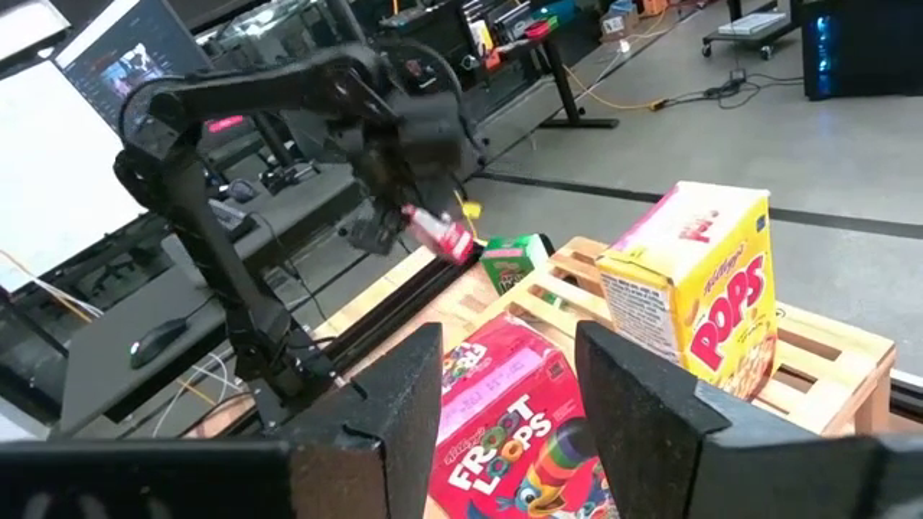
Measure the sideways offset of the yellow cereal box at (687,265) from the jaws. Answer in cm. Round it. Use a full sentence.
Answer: Relative to the jaws, the side-to-side position of the yellow cereal box at (687,265) is 8 centimeters to the right.
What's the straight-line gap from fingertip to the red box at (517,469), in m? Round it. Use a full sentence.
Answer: From the end effector fingertips to the red box at (517,469) it is 0.11 meters.
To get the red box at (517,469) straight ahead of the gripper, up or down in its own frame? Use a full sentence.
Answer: In the end effector's frame, pointing straight at the red box at (517,469) requires the gripper to move down.
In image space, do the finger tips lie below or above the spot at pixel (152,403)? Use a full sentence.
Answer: In the image, the finger tips are above the spot at pixel (152,403).
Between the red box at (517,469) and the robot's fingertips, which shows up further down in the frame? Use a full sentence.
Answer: In the frame, the red box at (517,469) appears further down.
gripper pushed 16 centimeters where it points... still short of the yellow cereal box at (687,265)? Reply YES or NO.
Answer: NO
